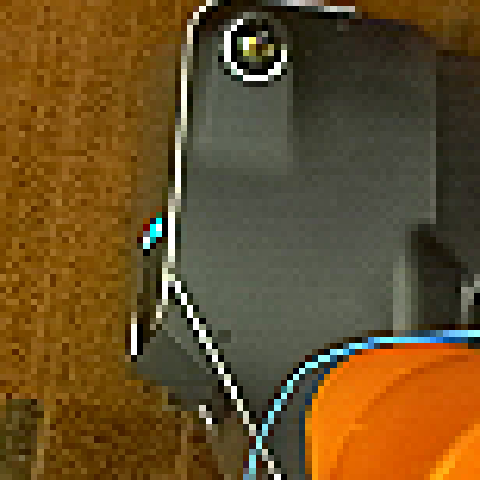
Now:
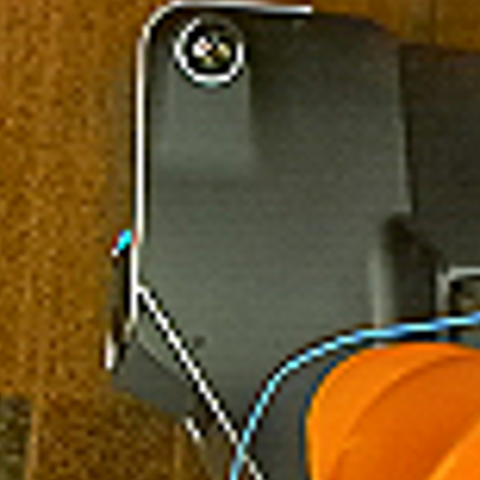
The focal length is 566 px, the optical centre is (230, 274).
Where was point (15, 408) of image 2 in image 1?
[26, 409]
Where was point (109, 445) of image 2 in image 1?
[115, 451]
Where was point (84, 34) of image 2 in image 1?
[116, 39]
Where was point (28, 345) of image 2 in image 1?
[41, 350]
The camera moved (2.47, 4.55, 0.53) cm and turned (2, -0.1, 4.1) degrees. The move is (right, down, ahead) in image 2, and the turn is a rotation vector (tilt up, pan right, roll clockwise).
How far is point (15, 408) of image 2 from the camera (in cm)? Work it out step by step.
In image 1: (26, 409)
Lens distortion: small
With the camera's turn undone = (26, 409) rotated by (-2, 0.1, -4.1) degrees = (36, 444)
Disparity in y = 444 − 408 = 36 px
Pixels from centre = 444 − 274 = 170 px
Depth = (focal length × move down − pixels from centre × move ahead) ÷ disparity = (566 × 4.55 − 170 × 0.53) ÷ 36 = (2575.3 − 90.1) ÷ 36 = 2485.2 ÷ 36 = 69.0 cm
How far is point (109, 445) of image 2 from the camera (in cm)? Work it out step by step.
In image 1: (115, 451)
Lens distortion: small
With the camera's turn undone = (115, 451) rotated by (-2, 0.1, -4.1) degrees = (128, 481)
Disparity in y = 481 − 445 = 36 px
Pixels from centre = 481 − 274 = 207 px
Depth = (focal length × move down − pixels from centre × move ahead) ÷ disparity = (566 × 4.55 − 207 × 0.53) ÷ 36 = (2575.3 − 109.71) ÷ 36 = 2465.59 ÷ 36 = 68.5 cm
